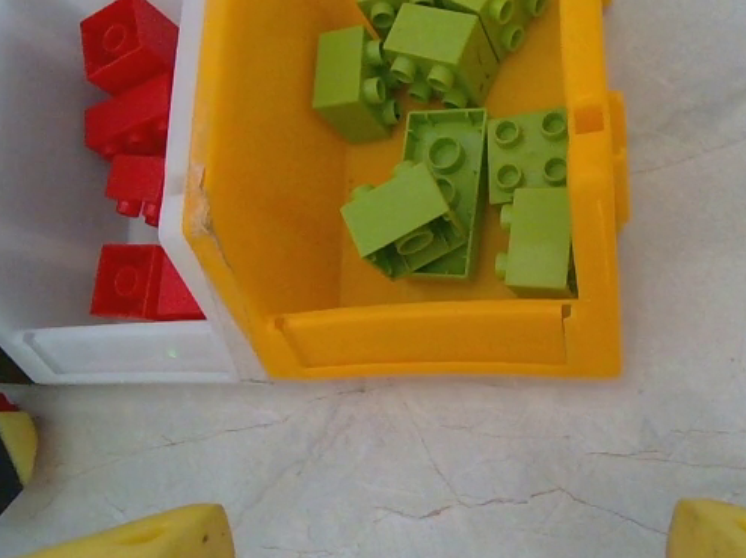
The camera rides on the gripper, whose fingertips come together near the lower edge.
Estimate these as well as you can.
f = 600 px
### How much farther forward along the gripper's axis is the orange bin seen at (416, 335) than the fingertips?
0.093m

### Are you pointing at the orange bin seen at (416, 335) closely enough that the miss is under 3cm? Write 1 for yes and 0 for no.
1

